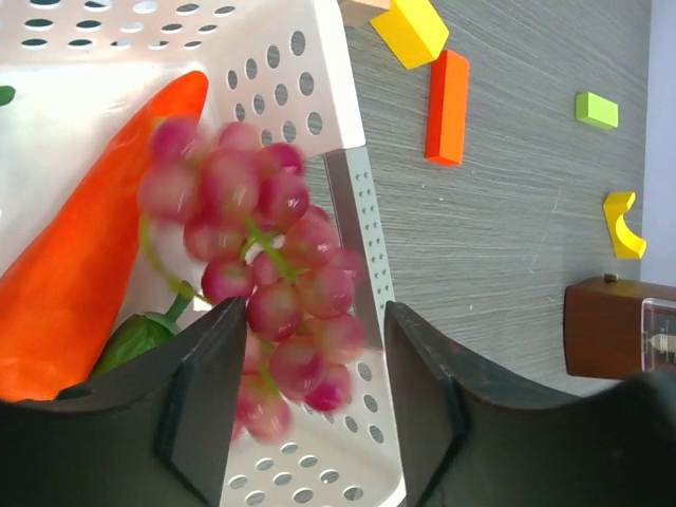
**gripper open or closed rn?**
Open, fingers apart

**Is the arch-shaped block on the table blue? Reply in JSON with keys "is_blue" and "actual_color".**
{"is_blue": false, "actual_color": "yellow"}

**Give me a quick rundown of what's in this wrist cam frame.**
A white perforated basket sits on a grey wood-grain surface, with a long orange carrot-like item and a green vegetable-like item in it. A blurry bunch of reddish-purple grapes is in front of the gripper. Some colored blocks and a dark brown box are outside the basket on the right.

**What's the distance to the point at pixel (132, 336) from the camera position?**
17.0 cm

